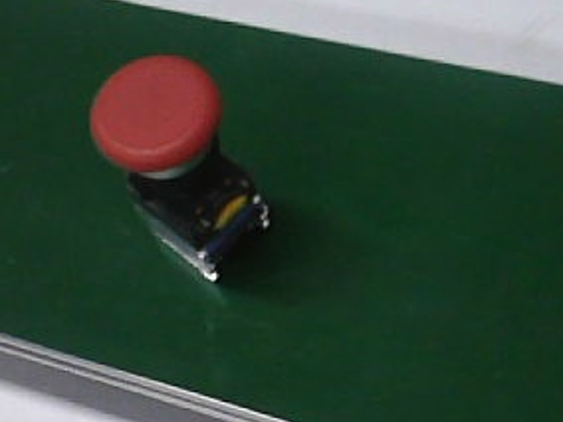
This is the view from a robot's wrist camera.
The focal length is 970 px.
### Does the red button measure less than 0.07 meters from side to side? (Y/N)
Y

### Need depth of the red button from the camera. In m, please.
0.282 meters

